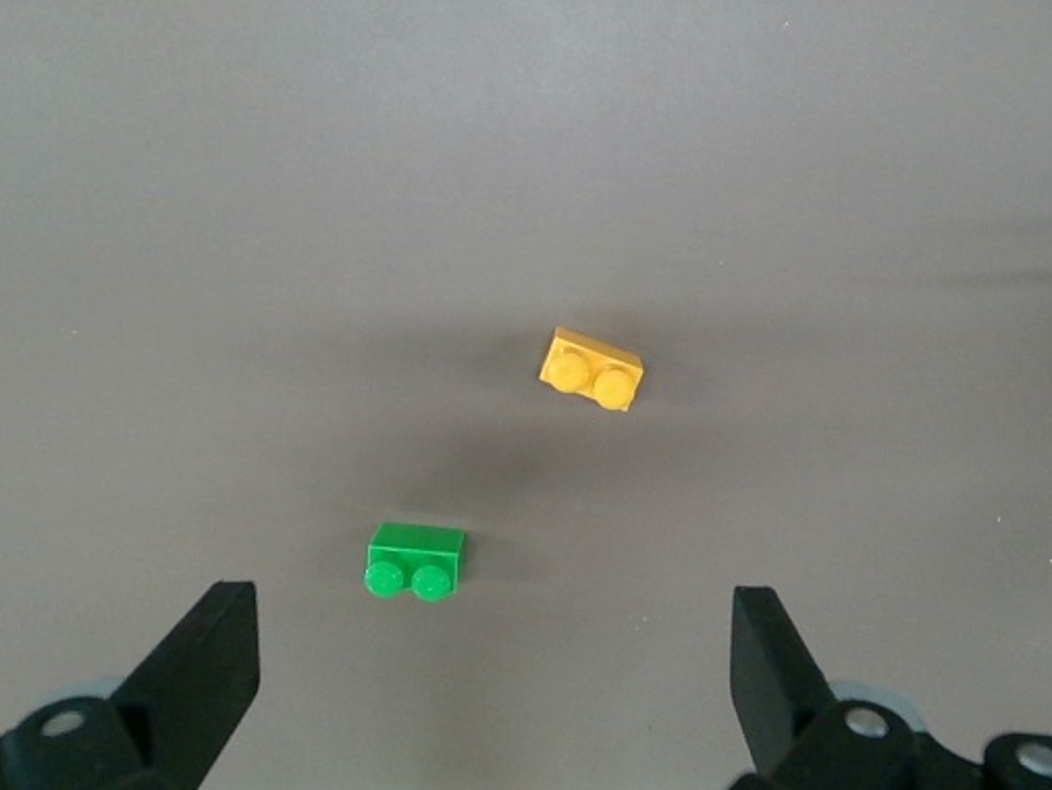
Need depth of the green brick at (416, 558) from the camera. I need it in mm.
548 millimeters.

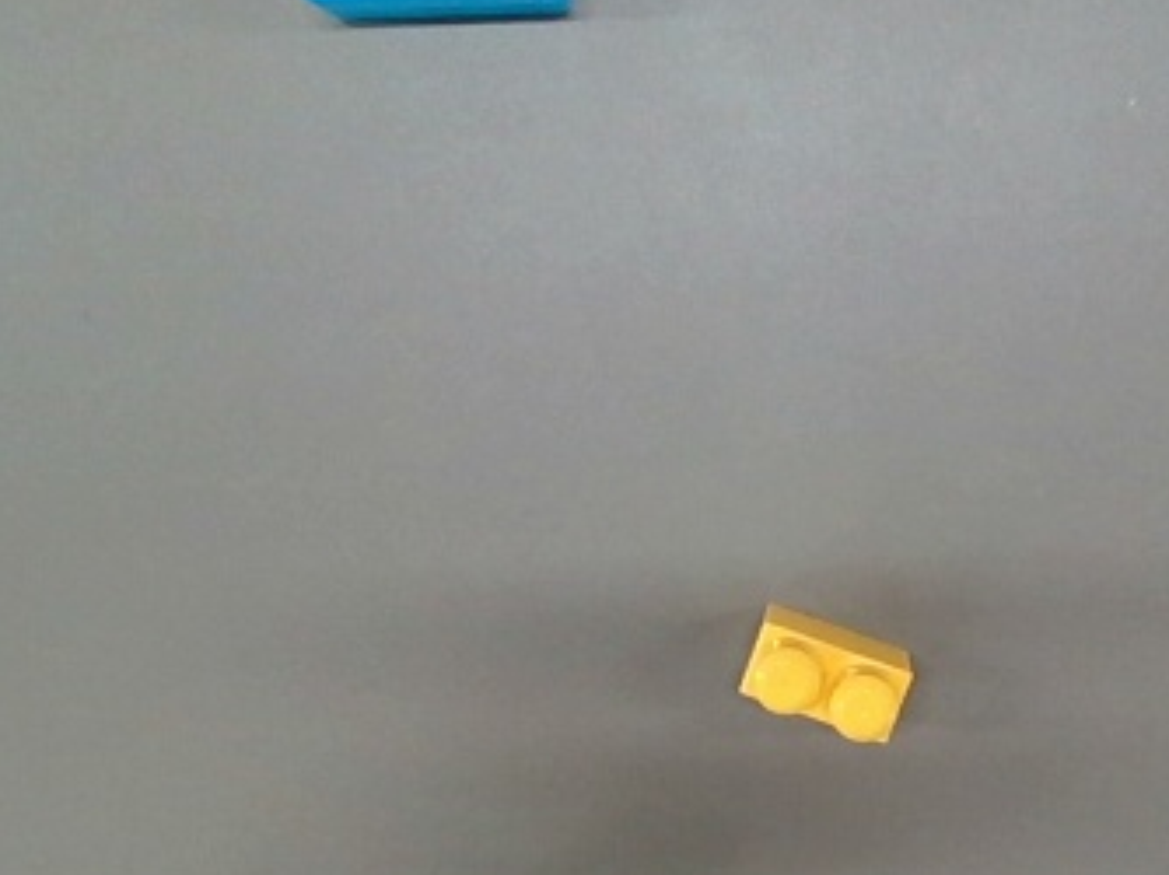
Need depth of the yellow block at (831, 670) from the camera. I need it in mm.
526 millimeters.

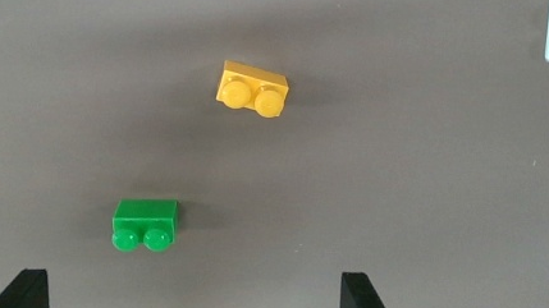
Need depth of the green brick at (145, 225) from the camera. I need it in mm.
503 millimeters.

